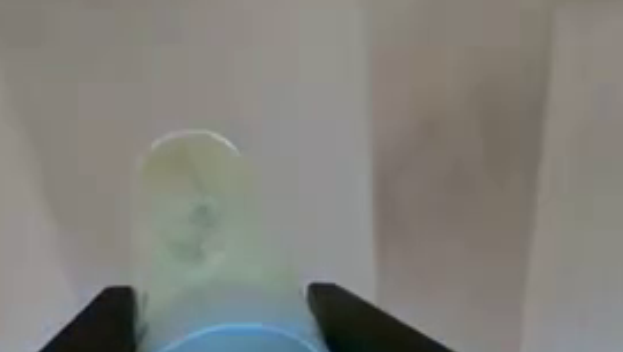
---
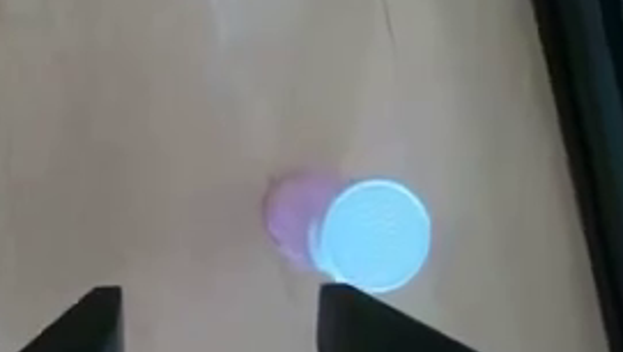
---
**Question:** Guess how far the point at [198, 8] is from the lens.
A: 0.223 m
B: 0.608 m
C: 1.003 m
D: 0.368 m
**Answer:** A

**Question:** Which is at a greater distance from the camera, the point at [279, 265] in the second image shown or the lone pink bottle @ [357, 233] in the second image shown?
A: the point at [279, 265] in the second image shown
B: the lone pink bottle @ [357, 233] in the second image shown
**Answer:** A

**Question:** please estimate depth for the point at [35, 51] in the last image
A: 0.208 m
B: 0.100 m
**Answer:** A

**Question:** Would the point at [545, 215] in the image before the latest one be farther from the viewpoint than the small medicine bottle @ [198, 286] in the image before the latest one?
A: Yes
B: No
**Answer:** A

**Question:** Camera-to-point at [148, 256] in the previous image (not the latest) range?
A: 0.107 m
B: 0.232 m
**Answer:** A

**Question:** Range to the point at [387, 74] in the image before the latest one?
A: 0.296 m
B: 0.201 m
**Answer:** B

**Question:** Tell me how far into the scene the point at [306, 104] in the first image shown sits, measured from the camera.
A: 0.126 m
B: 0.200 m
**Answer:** B

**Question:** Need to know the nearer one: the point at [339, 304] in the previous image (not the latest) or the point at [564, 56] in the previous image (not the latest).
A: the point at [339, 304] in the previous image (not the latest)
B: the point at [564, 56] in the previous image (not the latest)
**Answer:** A

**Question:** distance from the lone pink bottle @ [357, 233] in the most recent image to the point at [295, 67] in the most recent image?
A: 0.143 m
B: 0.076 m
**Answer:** B

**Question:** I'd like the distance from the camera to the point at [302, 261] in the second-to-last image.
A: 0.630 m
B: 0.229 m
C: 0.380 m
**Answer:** B

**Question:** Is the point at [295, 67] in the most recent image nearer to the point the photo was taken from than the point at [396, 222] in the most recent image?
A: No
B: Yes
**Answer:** A

